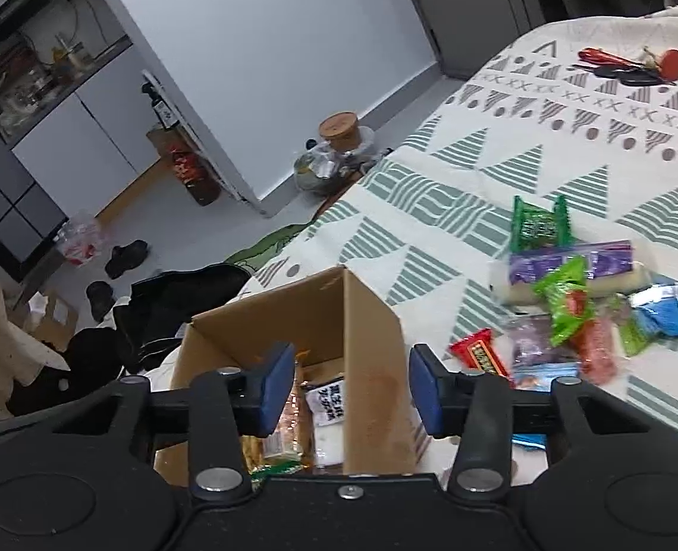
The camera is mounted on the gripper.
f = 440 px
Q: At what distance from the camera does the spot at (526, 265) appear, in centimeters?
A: 31.4
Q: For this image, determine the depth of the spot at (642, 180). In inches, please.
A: 12.9
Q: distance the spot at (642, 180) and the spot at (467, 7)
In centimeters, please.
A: 126.3
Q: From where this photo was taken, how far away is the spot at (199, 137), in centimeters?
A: 142.1
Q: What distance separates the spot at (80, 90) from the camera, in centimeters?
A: 193.6
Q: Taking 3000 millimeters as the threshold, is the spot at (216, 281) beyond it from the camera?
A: no
